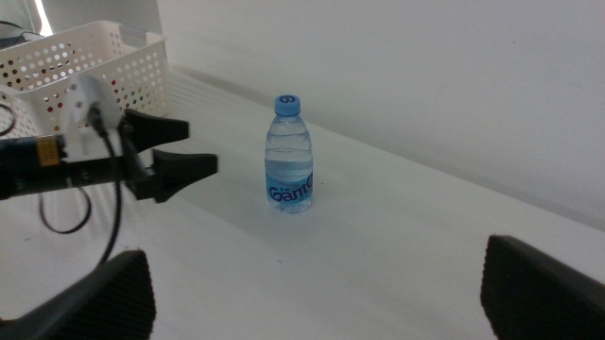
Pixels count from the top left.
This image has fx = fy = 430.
will need to grip the bottle, how wide is it
Answer in a sentence.

It measures about 2.3 in.

